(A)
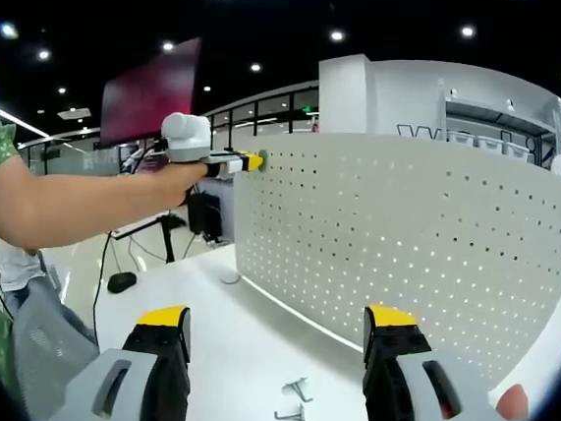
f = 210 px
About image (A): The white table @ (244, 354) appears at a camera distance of 0.31 m.
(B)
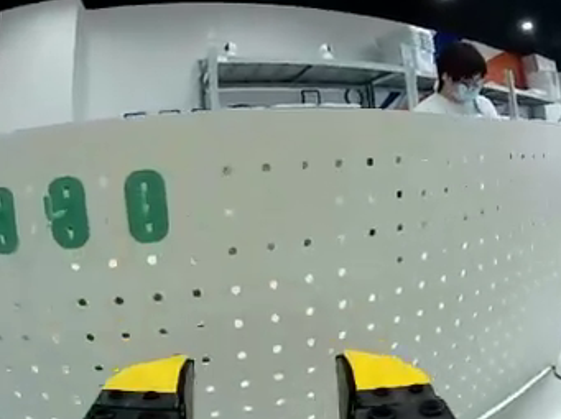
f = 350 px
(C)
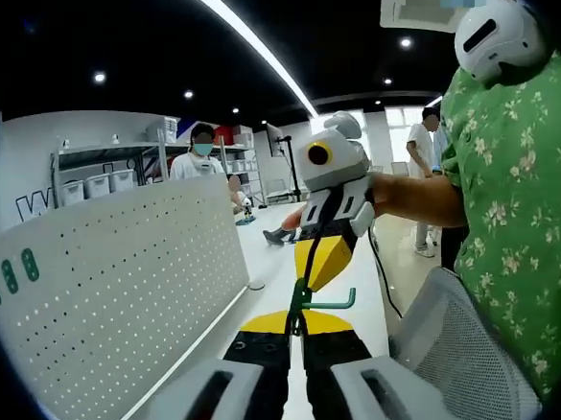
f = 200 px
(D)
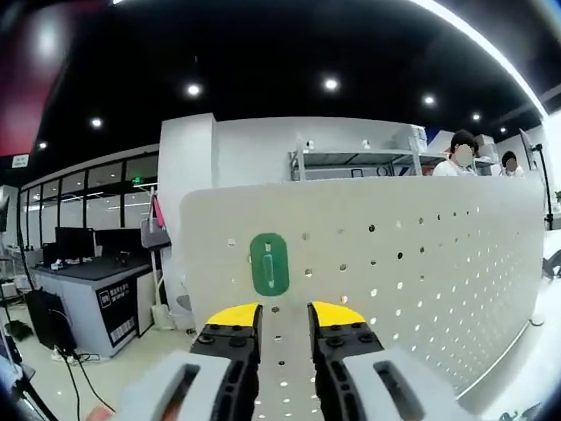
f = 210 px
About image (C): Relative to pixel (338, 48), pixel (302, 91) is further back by 1.02 m.
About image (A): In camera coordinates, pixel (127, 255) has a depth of 2.06 m.
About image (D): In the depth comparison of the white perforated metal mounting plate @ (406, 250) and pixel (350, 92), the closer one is the white perforated metal mounting plate @ (406, 250).
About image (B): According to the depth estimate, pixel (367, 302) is 0.26 m from the camera.
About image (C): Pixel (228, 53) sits 2.25 m from the camera.
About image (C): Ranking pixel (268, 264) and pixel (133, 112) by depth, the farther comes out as pixel (133, 112).
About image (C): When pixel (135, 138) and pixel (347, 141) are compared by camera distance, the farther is pixel (135, 138).
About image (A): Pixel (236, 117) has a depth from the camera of 4.84 m.
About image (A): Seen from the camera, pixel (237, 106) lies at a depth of 4.77 m.
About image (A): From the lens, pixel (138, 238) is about 2.54 m away.
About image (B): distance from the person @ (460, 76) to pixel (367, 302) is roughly 1.45 m
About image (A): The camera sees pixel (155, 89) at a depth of 0.56 m.
